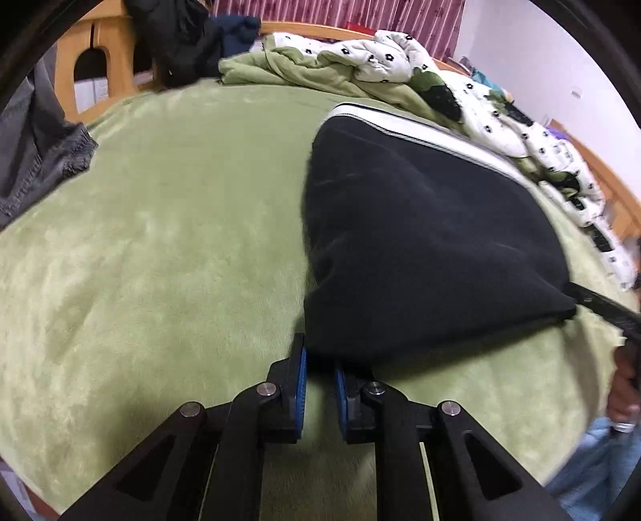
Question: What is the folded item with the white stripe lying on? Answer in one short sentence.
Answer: It is lying on the light green bed cover.

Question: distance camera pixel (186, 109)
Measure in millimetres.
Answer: 357

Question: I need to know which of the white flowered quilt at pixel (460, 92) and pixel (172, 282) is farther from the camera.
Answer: white flowered quilt at pixel (460, 92)

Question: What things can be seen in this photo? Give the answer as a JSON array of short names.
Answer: ["green bed cover", "folded black cloth with white stripe", "white, black and green patterned blanket", "wooden bed frame", "dark clothes", "grey denim garment", "curtain", "white wall", "black grippers", "hand", "blue denim"]

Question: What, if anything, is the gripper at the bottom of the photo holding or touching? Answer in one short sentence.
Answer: Its open jaws are at the near edge of the folded black cloth, but they don't appear to be gripping it.

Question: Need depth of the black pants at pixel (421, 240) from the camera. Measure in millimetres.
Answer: 118

